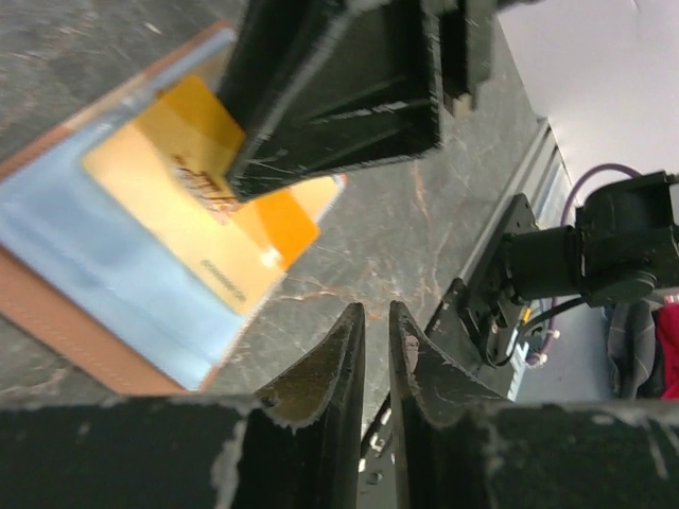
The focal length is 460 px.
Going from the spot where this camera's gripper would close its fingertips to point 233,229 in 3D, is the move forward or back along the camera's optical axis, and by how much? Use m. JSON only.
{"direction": "forward", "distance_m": 0.048}

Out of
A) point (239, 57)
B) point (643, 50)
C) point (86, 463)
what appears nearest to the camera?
point (86, 463)

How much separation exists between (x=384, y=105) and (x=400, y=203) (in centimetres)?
16.6

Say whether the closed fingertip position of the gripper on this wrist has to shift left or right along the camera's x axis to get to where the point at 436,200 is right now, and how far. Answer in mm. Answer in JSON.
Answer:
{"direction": "right", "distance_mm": 65}

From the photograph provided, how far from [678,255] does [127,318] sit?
0.331m

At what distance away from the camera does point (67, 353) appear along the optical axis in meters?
0.160

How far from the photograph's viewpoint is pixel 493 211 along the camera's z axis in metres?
0.436

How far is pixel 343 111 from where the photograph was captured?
0.159 metres

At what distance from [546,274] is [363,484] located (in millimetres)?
231

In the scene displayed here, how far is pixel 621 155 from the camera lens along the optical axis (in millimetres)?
598

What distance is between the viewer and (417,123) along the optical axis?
0.547 ft

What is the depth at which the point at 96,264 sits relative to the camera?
0.158 m

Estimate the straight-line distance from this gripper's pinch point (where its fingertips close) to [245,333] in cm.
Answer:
8.6

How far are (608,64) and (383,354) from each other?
50.7 cm

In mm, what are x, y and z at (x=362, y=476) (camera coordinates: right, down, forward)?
(13, 122, 249)

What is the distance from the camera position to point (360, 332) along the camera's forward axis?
0.382 ft

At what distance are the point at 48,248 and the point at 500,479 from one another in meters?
0.161

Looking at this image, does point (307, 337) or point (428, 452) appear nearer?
point (428, 452)

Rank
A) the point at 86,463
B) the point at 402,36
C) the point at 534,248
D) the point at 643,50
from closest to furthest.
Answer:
the point at 86,463 → the point at 402,36 → the point at 534,248 → the point at 643,50

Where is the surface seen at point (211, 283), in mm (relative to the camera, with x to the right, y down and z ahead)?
(-50, 12, 188)

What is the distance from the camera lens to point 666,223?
300mm

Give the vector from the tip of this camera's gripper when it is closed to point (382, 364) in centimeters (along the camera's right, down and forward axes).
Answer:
(1.4, 4.8, 12.8)

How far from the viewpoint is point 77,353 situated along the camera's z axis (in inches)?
6.38

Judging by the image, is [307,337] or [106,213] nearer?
[106,213]

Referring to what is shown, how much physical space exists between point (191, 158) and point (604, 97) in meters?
0.581

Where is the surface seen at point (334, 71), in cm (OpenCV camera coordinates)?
(-0.1, -6.0, 15.0)
